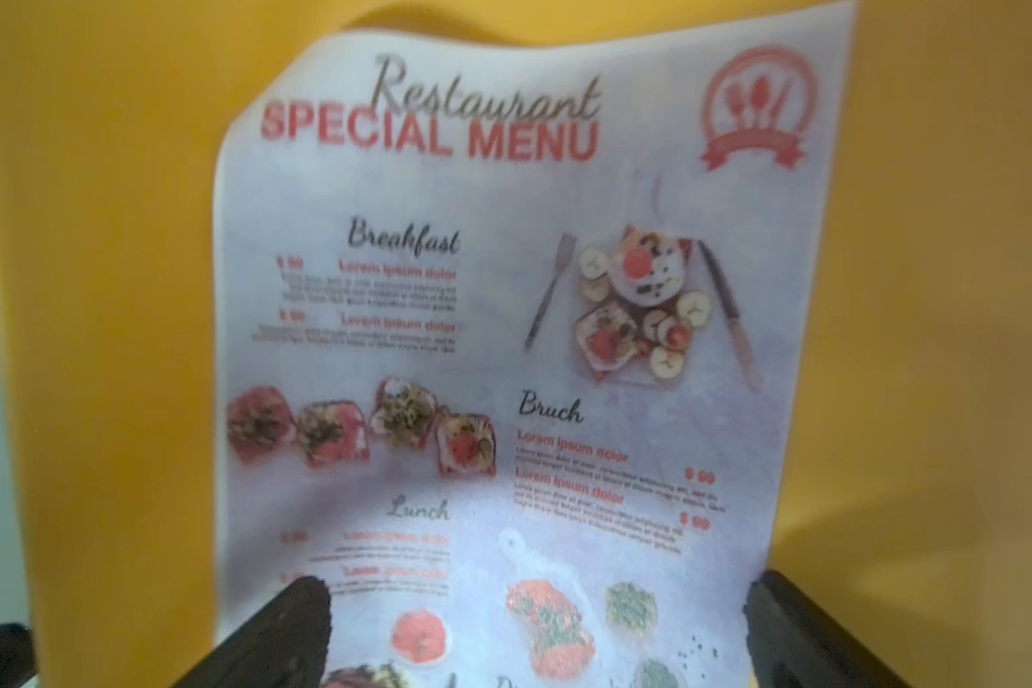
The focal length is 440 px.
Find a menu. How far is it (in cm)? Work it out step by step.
Location: (517, 238)
Edge pixels: (217, 384), (794, 384)
Size in the image = 794 - 217 = 577 px
Actual size ≈ 14.2 cm
Depth = focal length · actual size / size in the image = 440 · 14.2 / 577 = 10.8 cm
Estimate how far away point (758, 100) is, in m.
0.088
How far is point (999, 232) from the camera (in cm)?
7.5
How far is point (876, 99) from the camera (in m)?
0.081
